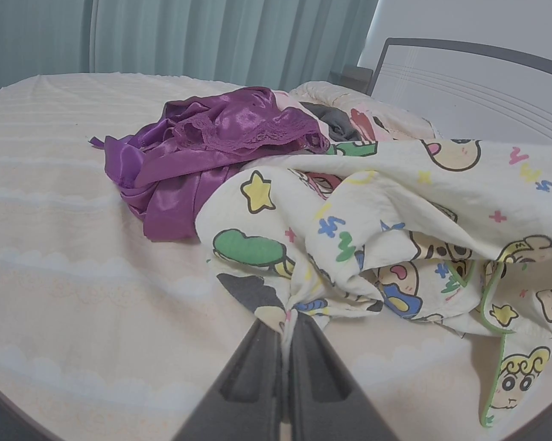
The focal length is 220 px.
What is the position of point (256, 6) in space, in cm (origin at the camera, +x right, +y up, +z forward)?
(-12.1, 120.3, 91.6)

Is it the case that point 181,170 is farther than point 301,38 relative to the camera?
No

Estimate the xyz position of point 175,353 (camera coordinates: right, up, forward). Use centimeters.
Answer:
(-5.6, -7.5, 10.9)

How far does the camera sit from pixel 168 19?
889 mm

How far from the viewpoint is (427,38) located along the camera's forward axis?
2.195 ft

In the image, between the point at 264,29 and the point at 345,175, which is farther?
the point at 264,29

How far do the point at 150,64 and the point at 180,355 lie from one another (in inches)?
60.42

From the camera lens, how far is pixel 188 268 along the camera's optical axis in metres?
0.155

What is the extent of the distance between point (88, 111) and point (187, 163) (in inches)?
17.28

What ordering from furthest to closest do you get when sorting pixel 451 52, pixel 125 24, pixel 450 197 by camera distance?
pixel 125 24, pixel 451 52, pixel 450 197

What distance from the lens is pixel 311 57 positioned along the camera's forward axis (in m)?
1.241

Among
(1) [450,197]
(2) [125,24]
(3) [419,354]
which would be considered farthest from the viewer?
(2) [125,24]

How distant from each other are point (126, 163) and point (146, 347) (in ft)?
0.475

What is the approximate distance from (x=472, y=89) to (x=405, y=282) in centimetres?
85.1

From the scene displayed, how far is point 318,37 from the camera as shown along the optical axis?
1145mm

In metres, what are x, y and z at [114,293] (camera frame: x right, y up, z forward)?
(-0.105, -0.049, 0.123)

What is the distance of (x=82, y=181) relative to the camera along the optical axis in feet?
0.626

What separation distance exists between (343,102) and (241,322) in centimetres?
72.5

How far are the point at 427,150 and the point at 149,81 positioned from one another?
0.970m

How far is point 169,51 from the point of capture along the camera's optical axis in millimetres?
1010

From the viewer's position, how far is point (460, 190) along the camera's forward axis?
0.275ft

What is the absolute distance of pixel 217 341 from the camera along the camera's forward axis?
0.395ft

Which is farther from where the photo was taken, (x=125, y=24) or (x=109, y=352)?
(x=125, y=24)
